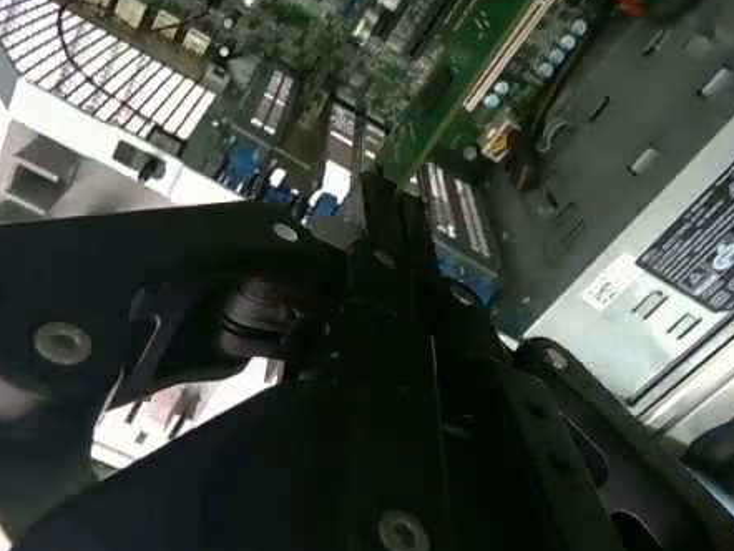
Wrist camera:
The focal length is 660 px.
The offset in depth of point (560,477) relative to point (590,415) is -3.0 centimeters.
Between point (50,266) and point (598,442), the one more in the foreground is point (50,266).
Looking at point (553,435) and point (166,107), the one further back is point (166,107).
